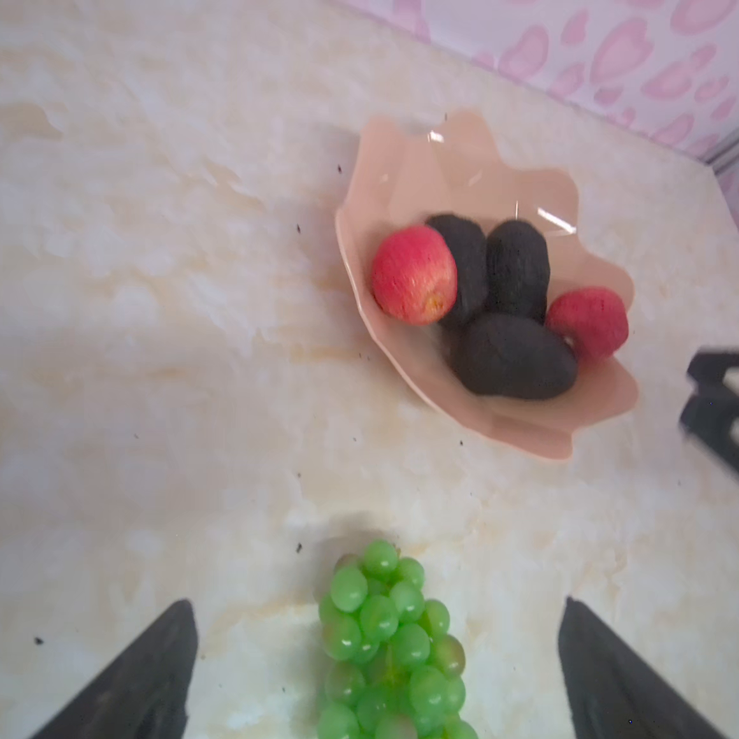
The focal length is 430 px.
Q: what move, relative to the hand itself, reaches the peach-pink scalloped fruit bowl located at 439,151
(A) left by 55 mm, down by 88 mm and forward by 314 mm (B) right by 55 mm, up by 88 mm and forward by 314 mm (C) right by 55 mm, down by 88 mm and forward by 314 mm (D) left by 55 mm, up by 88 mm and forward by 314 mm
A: B
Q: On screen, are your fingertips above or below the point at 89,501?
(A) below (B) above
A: A
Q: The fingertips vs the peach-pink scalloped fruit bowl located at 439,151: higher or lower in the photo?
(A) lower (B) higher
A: A
